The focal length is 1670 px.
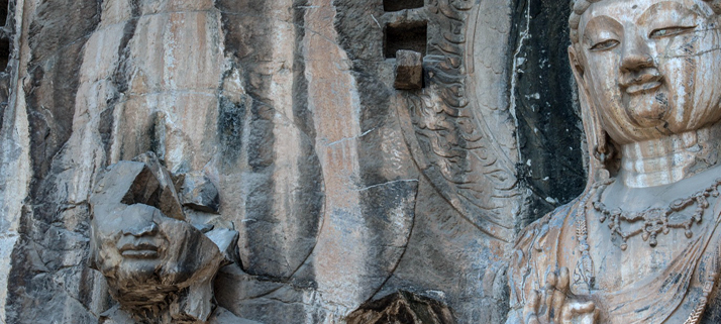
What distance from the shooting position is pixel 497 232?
8.74 metres

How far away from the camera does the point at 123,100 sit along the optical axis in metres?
9.22

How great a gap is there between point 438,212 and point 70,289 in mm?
1989

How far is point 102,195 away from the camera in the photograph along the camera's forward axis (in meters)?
8.31

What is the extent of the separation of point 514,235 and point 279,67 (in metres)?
1.62

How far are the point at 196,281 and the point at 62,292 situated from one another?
954 mm

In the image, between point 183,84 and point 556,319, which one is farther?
point 183,84

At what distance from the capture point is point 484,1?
30.2 ft

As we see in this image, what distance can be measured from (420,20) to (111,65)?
174cm

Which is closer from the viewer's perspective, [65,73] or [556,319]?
[556,319]

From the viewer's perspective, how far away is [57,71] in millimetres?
9389

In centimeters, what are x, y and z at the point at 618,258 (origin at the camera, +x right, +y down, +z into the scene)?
(122, 46, 790)

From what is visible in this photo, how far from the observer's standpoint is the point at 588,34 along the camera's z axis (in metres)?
8.19

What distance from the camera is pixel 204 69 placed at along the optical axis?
9.22m

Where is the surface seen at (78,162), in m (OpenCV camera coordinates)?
(-1.54, 0.00, 9.15)

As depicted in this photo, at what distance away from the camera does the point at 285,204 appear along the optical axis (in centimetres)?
889

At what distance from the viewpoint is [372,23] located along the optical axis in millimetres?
9220

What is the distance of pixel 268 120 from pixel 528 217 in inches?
59.5

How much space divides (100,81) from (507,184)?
2336 mm

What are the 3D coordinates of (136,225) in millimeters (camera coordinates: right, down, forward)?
(-1078, 307, 8086)
